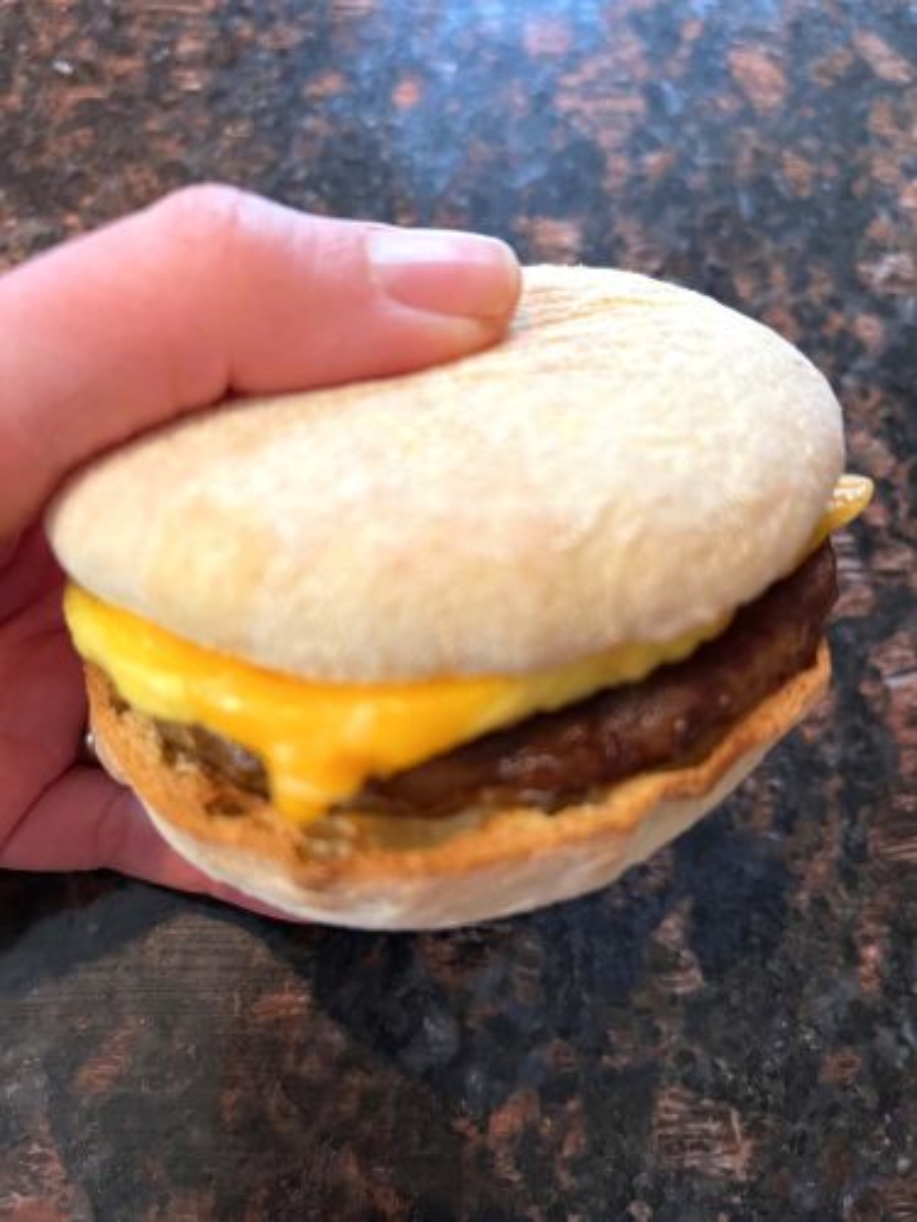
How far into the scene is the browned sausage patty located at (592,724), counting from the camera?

It's roughly 239 millimetres from the lens.

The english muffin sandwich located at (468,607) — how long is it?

Maybe 97 millimetres.

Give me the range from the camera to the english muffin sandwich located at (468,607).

I'd estimate 219 millimetres.

